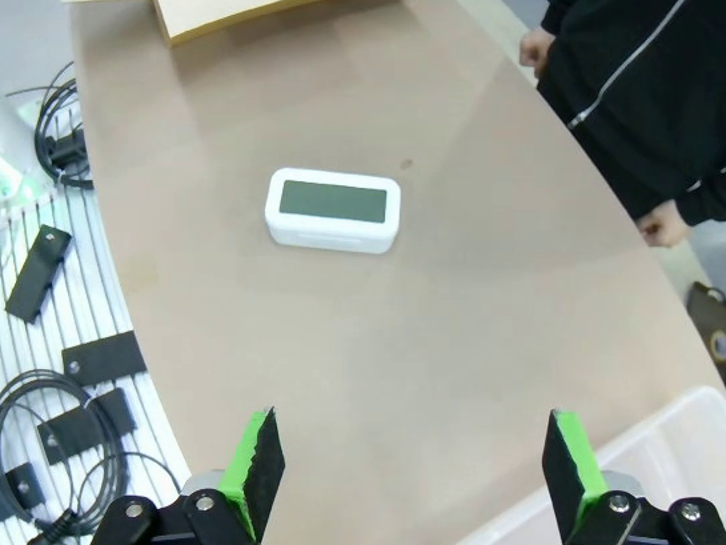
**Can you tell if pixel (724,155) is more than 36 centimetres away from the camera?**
yes

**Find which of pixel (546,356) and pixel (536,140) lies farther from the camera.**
pixel (536,140)

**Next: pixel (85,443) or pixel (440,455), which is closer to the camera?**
pixel (440,455)

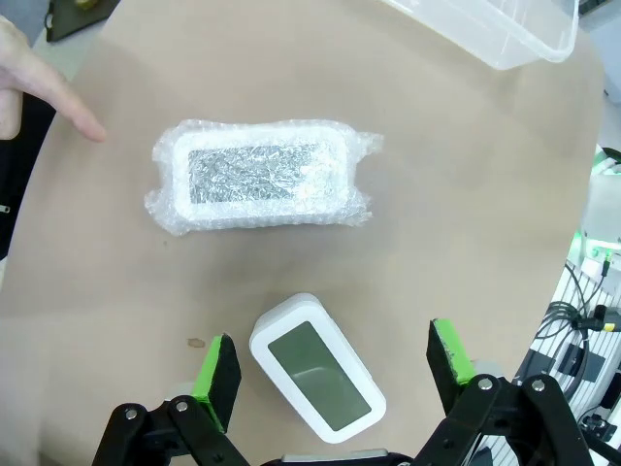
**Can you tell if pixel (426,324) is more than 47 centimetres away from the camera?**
no

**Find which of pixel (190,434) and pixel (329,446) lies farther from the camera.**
pixel (329,446)

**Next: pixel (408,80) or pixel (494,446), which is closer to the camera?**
pixel (408,80)

